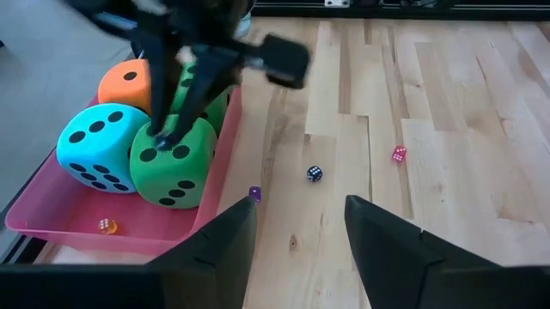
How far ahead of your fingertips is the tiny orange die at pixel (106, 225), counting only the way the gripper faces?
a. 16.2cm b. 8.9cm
a. 16.2cm
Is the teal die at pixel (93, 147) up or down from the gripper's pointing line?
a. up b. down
b. down
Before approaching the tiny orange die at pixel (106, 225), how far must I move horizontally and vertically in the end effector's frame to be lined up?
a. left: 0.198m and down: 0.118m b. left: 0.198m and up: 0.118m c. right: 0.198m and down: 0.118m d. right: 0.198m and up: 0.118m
a. left: 0.198m and down: 0.118m
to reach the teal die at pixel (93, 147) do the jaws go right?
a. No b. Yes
a. No
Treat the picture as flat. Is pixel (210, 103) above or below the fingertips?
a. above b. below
a. above
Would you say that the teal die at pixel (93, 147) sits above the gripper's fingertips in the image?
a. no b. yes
b. yes
